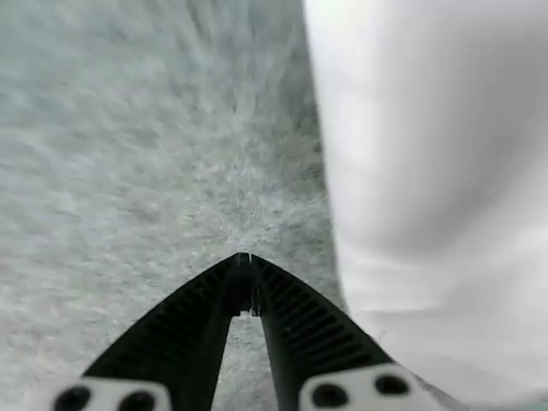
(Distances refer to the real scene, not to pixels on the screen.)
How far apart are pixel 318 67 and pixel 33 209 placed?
119 millimetres

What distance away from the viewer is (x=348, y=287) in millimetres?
175

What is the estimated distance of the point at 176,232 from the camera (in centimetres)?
15.8

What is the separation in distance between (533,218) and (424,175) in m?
0.050

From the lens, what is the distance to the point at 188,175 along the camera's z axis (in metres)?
0.141

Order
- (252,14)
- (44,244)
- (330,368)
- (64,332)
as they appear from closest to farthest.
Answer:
(330,368), (252,14), (44,244), (64,332)

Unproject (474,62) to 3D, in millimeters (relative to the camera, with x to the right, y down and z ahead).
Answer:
(61, -40, 114)

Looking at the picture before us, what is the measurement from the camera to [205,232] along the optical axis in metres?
0.158

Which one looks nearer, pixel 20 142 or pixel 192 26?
pixel 192 26

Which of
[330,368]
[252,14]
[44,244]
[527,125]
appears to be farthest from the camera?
[44,244]

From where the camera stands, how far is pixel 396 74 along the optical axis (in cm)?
11.7

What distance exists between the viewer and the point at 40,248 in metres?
0.165

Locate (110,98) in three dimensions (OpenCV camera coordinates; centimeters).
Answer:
(-4.8, -3.2, 12.2)

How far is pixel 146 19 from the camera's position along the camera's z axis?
0.351ft

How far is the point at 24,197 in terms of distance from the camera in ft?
0.485

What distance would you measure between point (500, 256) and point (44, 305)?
0.206m

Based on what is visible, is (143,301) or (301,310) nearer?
(301,310)

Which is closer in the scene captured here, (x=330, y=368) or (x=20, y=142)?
(x=330, y=368)

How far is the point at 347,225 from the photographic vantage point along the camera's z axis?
154 mm

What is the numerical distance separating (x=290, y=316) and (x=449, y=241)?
0.091 m

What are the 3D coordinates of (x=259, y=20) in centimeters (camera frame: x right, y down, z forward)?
(-0.2, -5.0, 10.7)

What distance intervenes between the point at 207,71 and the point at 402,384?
9.5 cm

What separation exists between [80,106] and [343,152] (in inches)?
3.44
